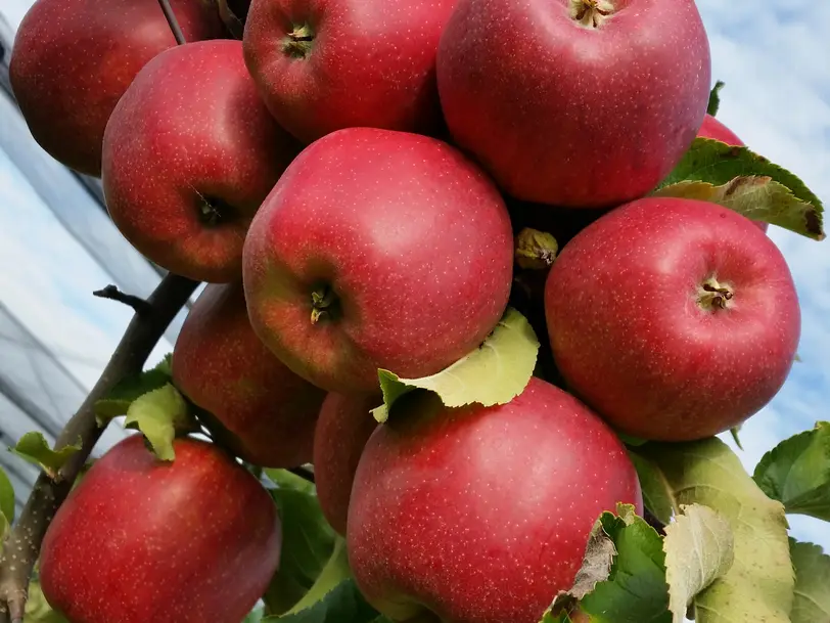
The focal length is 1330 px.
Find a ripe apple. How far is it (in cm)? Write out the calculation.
Location: (376, 259)
Opposite edges: (254, 328), (497, 191)
Span in the image = sqrt((497 - 254)**2 + (328 - 191)**2) = 279 px
Actual span ~ 7.5 cm
Depth = focal length * actual span / span in the image = 1330 * 7.5 / 279 = 35.8 cm
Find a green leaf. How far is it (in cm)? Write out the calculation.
Location: (476, 369)
Opposite edges: (372, 412), (538, 345)
Span in the image = sqrt((538 - 372)**2 + (412 - 345)**2) = 179 px
Actual span ~ 4.9 cm
Depth = focal length * actual span / span in the image = 1330 * 4.9 / 179 = 36.4 cm
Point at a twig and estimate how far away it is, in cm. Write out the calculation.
Location: (123, 298)
Opposite edges: (96, 290), (148, 308)
Span in the image = sqrt((148 - 96)**2 + (308 - 290)**2) = 55 px
Actual span ~ 2.0 cm
Depth = focal length * actual span / span in the image = 1330 * 2.0 / 55 = 48.4 cm
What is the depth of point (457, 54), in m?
0.366
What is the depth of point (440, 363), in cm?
36.3
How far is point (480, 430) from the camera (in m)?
0.355
